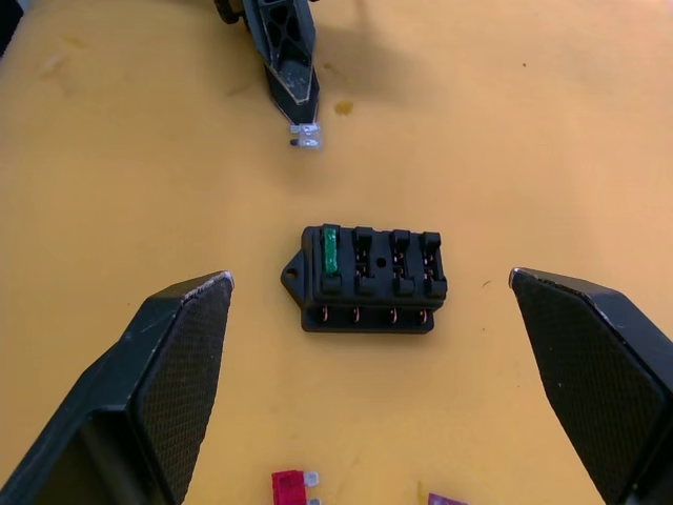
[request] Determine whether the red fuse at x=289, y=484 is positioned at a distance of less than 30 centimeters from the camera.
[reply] yep
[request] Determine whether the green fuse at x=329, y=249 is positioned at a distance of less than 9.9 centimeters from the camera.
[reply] nope
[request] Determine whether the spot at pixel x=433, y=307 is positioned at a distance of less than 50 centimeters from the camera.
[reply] yep
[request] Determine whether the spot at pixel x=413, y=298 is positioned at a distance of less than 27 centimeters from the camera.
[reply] yep
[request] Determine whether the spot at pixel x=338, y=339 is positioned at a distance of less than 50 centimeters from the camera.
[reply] yep
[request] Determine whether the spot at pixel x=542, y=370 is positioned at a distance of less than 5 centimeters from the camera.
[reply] nope
